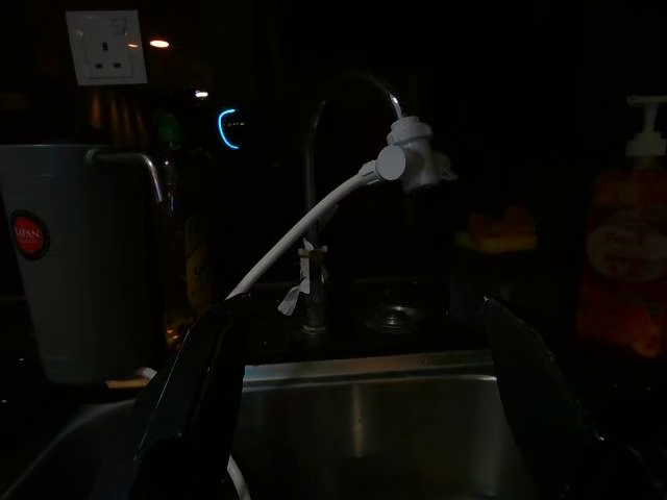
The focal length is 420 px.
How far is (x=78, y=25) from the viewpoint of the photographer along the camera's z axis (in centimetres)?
48.7

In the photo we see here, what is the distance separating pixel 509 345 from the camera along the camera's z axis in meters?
0.091

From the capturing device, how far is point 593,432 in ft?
0.214

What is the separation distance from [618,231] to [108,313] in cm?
54.0

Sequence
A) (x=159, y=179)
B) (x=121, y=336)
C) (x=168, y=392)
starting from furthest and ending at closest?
(x=121, y=336) > (x=159, y=179) > (x=168, y=392)

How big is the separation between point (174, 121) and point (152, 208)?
107mm

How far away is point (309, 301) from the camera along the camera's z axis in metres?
0.498

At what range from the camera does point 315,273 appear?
0.484 meters

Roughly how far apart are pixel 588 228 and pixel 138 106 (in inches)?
21.66

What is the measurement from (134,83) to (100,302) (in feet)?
0.881

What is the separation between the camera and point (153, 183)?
327 mm

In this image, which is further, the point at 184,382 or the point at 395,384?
the point at 395,384

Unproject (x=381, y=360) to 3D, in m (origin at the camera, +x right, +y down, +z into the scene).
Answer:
(0.056, 0.133, 0.495)

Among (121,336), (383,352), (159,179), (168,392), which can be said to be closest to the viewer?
(168,392)

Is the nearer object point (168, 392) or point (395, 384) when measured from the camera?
point (168, 392)

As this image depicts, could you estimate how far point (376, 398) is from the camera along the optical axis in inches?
18.67

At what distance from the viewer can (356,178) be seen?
0.366m

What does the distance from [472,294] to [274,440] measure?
0.962 feet

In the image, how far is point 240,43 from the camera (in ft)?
1.674

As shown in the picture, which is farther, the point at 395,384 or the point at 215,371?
the point at 395,384

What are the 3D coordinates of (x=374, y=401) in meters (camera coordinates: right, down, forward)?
(0.045, 0.173, 0.474)

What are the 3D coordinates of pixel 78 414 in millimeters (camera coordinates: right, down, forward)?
(-264, 173, 436)

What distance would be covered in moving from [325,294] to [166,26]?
36.7 cm
